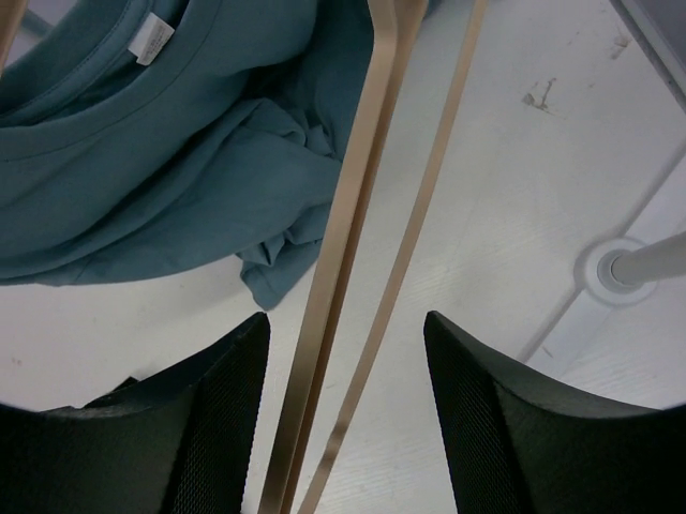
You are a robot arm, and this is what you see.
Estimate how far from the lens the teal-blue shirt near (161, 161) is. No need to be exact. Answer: 13in
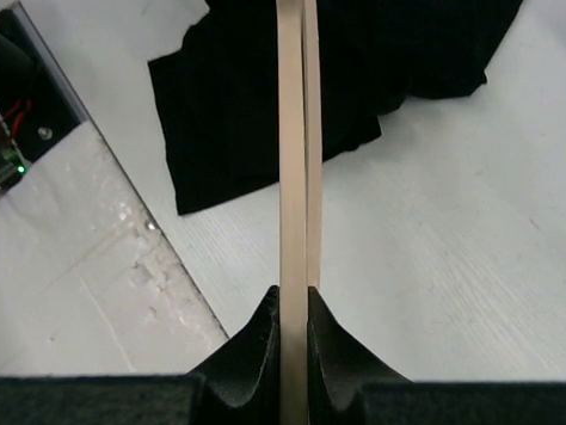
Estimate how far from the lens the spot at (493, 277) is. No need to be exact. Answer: 15in
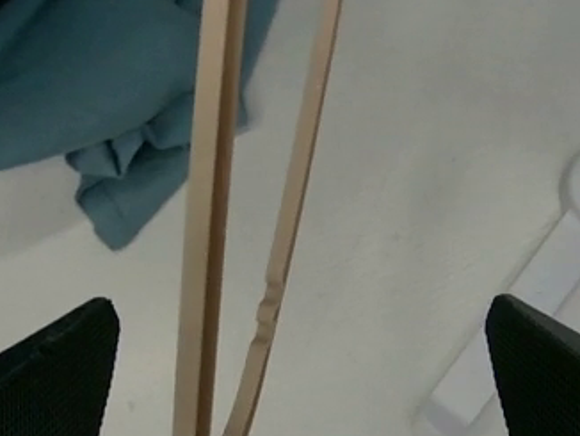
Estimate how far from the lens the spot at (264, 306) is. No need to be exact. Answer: 18in
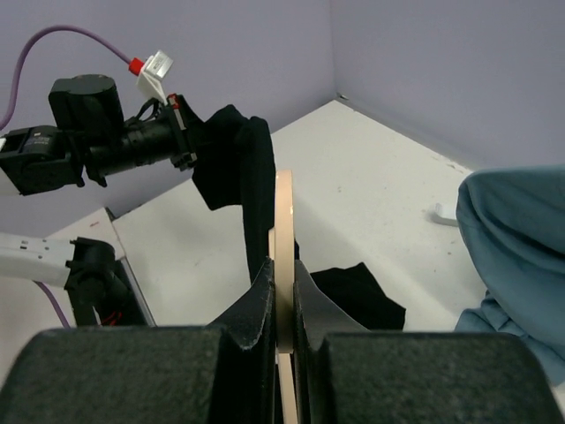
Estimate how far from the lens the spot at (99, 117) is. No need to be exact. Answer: 16in
